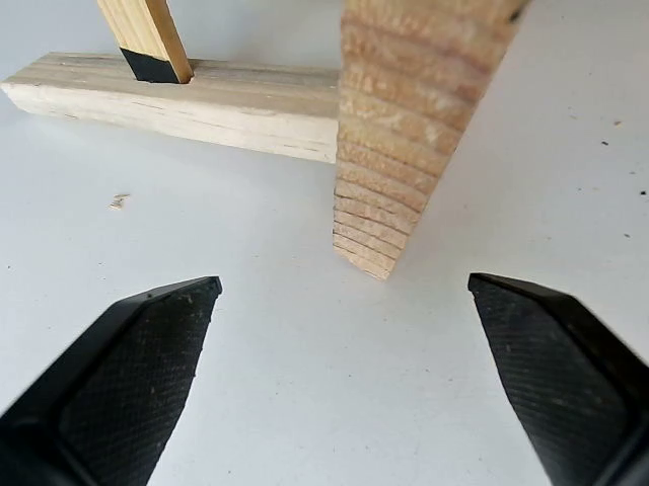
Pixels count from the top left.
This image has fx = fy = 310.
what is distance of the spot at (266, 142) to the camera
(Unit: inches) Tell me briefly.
From the viewpoint of this photo, the spot at (266, 142) is 5.4 in away.
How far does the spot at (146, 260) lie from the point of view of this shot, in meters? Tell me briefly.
The spot at (146, 260) lies at roughly 0.129 m from the camera.
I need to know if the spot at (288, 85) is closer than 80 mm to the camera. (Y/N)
N
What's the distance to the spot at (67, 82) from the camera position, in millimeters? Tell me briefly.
The camera sees the spot at (67, 82) at a depth of 158 mm.
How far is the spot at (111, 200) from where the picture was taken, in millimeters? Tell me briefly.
The spot at (111, 200) lies at roughly 146 mm from the camera.
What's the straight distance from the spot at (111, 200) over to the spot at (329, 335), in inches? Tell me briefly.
The distance separating the spot at (111, 200) and the spot at (329, 335) is roughly 4.8 in.
